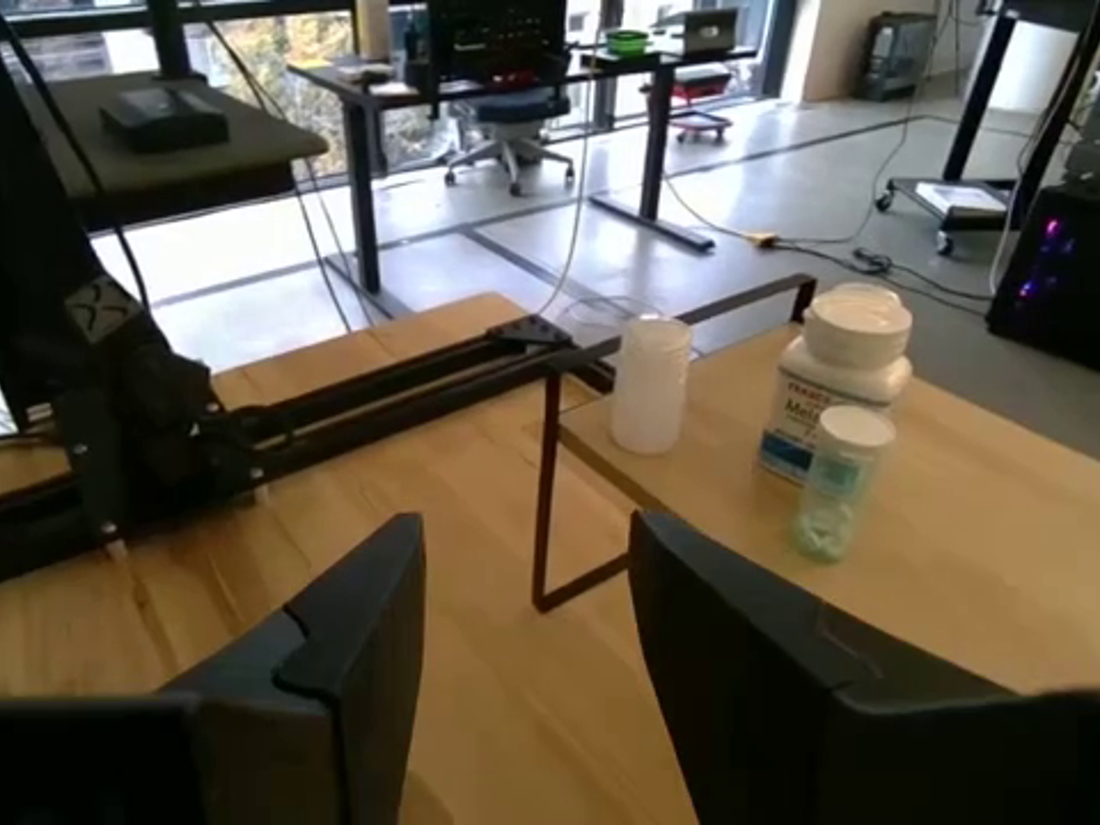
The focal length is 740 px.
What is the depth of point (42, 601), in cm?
47.6
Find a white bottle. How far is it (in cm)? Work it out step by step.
Pixel: (844, 365)
Edges: (786, 475), (888, 291)
Apparent size = sqrt((888 - 786)^2 + (475 - 291)^2) = 210 px
True size: about 9.1 cm
Distance = focal length * true size / apparent size = 740 * 9.1 / 210 = 32.1 cm
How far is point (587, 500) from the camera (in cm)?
55.3
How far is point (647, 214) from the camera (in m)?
3.342
